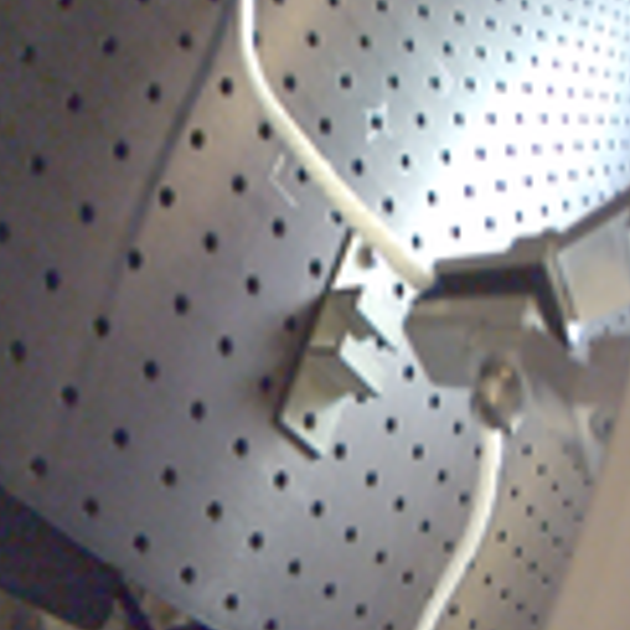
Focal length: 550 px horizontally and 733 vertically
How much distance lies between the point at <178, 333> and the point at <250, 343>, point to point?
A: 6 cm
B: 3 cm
B
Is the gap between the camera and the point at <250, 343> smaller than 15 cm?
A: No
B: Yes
A
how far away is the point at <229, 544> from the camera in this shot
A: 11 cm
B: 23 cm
B
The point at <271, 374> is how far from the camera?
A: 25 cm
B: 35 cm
A
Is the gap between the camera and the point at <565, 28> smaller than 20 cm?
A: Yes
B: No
B
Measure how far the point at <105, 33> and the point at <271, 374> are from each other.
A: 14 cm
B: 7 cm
A
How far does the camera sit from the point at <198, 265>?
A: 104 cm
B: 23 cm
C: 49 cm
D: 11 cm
B
